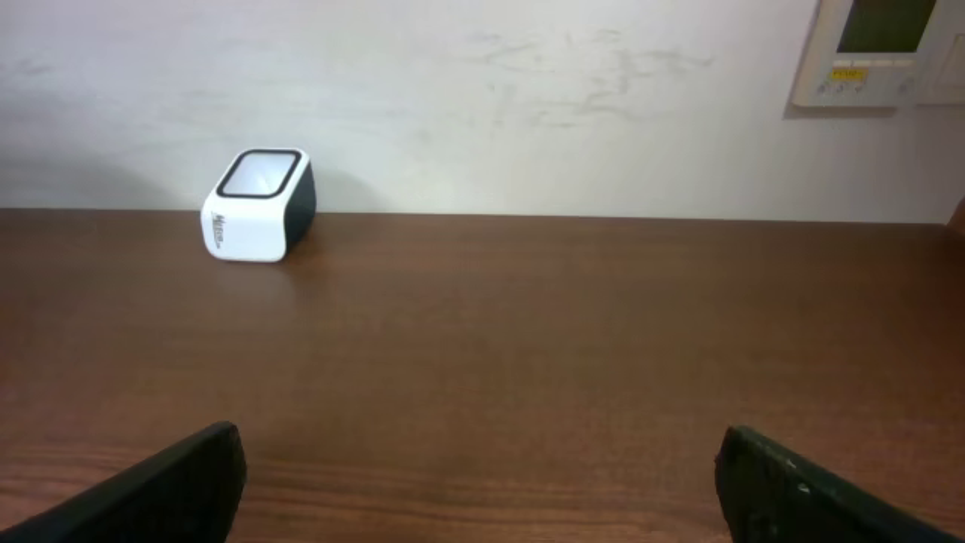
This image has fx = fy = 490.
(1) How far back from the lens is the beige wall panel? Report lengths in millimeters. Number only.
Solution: 518
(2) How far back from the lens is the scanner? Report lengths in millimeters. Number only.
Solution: 494
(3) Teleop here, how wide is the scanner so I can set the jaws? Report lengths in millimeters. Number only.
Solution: 122
